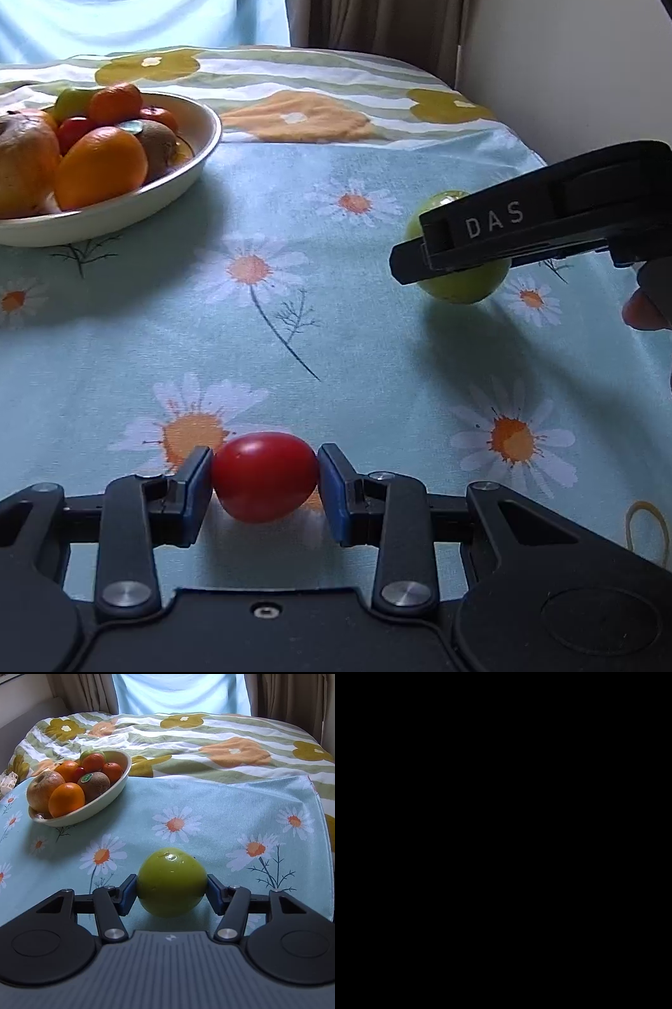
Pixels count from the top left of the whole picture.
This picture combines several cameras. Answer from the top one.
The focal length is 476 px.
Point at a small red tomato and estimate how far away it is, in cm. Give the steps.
Position in the image: (265, 476)
Edges: (252, 432), (280, 519)
Size in the image = sqrt((280 - 252)^2 + (519 - 432)^2) = 91 px
Real size ≈ 2.7 cm
Depth = focal length * real size / size in the image = 476 * 2.7 / 91 = 14.1 cm
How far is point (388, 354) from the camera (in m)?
0.213
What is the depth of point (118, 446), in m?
0.178
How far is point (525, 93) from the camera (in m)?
0.924
